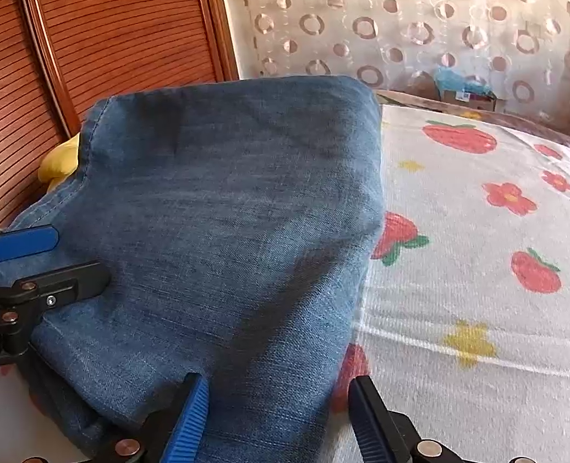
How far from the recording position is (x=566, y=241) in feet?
0.584

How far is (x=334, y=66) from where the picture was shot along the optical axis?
191.4 centimetres

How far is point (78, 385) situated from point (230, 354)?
0.071 metres

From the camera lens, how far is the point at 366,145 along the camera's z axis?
21.0 centimetres

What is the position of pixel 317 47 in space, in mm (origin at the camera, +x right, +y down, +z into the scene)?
(195, -1148, 1876)

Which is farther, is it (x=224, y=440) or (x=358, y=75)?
(x=358, y=75)

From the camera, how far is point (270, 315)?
0.450 feet

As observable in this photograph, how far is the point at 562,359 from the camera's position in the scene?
11.5 centimetres

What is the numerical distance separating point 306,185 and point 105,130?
199mm

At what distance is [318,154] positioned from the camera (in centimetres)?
20.6

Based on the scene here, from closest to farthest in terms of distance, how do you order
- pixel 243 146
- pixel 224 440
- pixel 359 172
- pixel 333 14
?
pixel 224 440
pixel 359 172
pixel 243 146
pixel 333 14

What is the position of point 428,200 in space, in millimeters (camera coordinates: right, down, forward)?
(99, -25, 224)

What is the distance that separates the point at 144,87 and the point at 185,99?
2.674ft

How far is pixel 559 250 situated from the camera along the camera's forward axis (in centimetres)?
17.2

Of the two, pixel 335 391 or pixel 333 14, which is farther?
pixel 333 14

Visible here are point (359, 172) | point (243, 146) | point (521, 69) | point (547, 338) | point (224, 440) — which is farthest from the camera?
point (521, 69)

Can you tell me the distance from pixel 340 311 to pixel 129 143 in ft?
0.765

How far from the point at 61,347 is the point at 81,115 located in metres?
0.827

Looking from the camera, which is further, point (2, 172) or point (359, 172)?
point (2, 172)

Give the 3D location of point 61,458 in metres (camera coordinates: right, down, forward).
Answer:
(-0.103, 0.097, 0.104)

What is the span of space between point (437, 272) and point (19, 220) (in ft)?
1.000

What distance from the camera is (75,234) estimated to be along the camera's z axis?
0.694 feet

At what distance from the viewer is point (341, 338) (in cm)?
13.1
